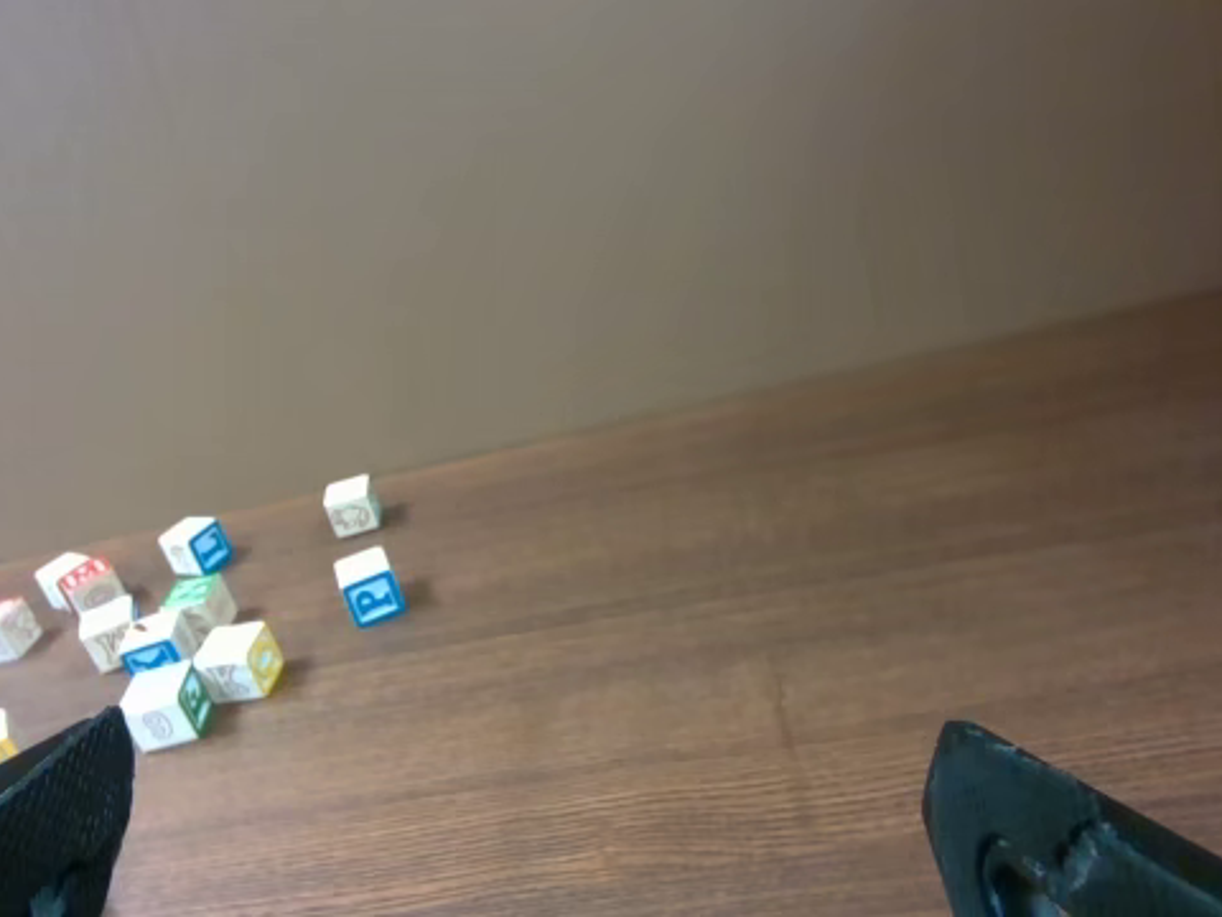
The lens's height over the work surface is 254 mm.
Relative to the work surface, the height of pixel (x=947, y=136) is 151 mm.
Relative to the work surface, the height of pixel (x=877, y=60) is 209 mm.
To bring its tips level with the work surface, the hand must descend 185 mm.
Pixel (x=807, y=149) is 165 mm above the work surface.
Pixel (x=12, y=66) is 340 mm above the work surface.
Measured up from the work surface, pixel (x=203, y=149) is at 262 mm.
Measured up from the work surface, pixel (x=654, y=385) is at 24 mm.
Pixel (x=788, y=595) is 0 mm above the work surface.
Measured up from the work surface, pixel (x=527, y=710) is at 0 mm.
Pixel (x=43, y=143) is 292 mm above the work surface.
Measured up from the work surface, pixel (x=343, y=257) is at 171 mm.
